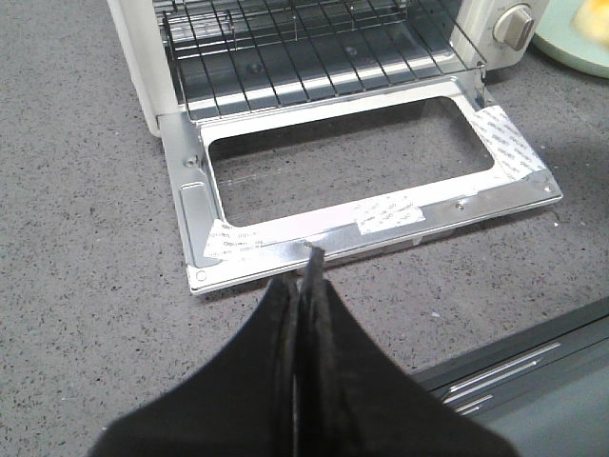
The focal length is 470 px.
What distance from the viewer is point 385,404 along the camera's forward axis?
0.07m

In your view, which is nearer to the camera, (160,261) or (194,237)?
(194,237)

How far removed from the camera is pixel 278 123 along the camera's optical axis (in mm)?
389

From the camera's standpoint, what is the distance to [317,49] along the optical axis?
44.4cm

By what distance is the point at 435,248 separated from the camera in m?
0.36

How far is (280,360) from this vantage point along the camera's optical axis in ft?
0.27

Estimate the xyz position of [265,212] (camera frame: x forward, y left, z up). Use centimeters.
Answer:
(38.0, 3.2, -0.4)

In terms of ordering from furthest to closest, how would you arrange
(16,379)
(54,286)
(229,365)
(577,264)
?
(577,264), (54,286), (16,379), (229,365)

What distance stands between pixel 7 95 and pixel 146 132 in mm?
149

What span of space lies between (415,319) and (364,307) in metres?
0.04

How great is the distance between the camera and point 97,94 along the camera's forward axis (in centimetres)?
45.7

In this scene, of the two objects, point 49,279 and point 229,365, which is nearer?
point 229,365

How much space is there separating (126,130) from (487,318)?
13.49 inches

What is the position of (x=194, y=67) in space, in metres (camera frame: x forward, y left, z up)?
(0.421, 0.100, 0.126)

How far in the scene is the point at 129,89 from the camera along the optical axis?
1.519ft

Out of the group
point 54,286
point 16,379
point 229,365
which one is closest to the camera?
point 229,365

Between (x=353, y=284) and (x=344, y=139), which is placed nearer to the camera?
(x=353, y=284)

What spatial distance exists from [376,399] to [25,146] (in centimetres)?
44.0

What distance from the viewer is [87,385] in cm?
29.8

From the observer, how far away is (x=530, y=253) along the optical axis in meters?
0.36

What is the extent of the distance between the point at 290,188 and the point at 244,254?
0.318ft

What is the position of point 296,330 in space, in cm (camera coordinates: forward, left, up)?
(10.9, 0.2, -2.9)

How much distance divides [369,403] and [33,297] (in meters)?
0.33
